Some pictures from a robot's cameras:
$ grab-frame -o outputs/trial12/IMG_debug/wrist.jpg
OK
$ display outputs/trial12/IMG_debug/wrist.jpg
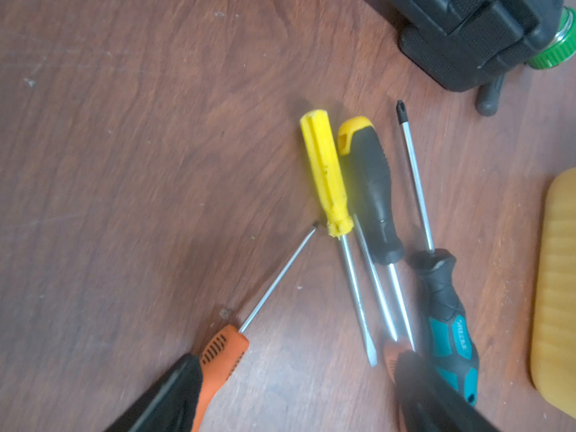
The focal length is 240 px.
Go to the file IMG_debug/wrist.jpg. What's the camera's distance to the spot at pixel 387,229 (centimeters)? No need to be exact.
15
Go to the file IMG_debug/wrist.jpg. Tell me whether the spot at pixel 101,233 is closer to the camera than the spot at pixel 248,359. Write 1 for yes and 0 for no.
1
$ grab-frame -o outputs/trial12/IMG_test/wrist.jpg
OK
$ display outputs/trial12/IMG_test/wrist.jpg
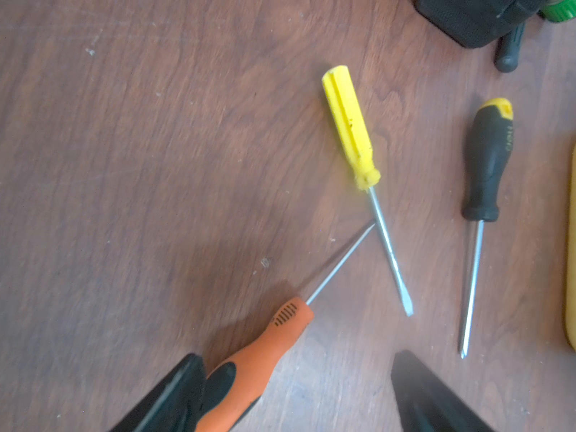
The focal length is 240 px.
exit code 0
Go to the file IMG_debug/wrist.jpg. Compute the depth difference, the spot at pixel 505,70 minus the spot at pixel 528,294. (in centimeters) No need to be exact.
-7
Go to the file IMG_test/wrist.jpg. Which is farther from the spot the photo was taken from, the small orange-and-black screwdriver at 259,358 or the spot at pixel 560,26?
spot at pixel 560,26
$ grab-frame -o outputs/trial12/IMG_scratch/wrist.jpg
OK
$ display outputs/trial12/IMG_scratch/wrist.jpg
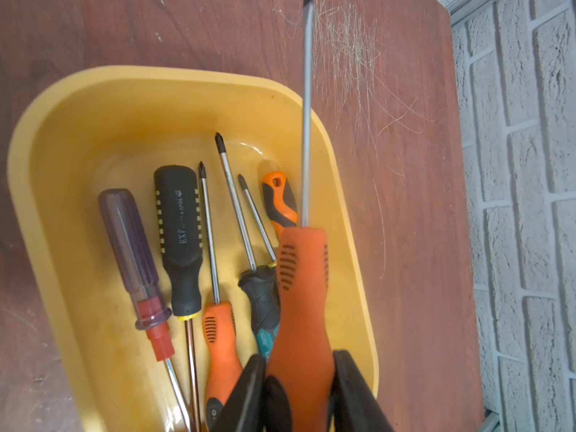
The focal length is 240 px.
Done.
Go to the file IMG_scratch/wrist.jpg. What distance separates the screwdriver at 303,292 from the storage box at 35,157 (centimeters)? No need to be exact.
12
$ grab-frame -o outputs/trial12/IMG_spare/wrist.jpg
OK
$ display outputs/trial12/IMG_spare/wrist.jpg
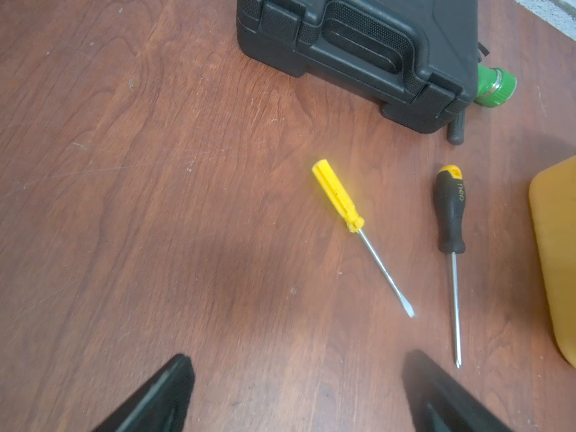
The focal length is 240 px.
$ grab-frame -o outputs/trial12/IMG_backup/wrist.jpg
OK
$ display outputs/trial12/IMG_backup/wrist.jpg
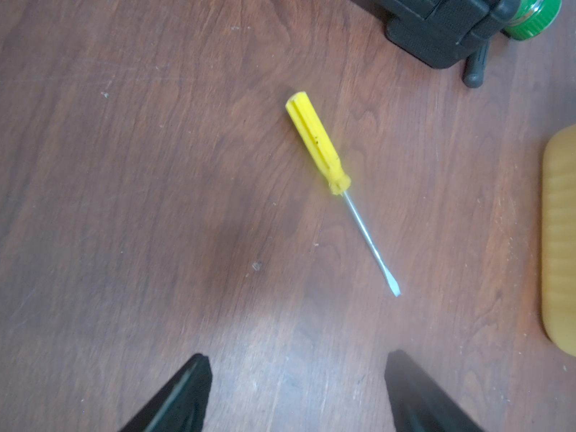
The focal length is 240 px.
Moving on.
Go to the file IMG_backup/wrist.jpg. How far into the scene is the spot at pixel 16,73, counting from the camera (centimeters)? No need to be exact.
14
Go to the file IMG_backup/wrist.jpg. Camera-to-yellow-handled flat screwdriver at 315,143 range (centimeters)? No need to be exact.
17
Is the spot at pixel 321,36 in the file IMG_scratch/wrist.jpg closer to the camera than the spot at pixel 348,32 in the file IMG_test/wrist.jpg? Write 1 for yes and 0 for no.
0
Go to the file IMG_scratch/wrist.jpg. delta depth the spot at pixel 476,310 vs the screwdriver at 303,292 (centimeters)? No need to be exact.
38
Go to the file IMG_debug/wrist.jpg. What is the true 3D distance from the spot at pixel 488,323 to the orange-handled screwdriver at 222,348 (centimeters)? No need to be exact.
23
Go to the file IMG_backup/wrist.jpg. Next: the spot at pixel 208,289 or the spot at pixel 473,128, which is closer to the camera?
spot at pixel 208,289
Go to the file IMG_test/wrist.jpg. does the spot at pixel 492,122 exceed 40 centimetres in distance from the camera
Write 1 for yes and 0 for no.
0
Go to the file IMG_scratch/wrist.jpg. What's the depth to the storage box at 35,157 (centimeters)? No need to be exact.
10
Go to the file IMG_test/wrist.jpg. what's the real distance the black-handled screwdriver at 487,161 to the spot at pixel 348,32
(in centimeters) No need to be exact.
13
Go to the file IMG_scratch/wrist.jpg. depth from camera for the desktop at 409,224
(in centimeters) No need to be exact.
33
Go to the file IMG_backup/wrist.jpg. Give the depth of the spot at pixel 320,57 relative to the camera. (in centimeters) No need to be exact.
19
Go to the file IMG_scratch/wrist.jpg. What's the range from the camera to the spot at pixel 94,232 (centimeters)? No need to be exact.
15
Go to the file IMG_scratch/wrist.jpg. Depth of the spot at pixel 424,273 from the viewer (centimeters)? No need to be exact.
34
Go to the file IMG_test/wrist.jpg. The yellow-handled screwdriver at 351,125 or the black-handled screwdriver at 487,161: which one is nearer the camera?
yellow-handled screwdriver
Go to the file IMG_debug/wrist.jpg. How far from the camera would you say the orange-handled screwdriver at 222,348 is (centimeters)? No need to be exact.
12
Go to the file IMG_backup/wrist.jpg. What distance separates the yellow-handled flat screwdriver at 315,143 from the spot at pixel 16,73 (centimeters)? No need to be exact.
17
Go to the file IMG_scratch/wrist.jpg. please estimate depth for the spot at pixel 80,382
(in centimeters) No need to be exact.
10
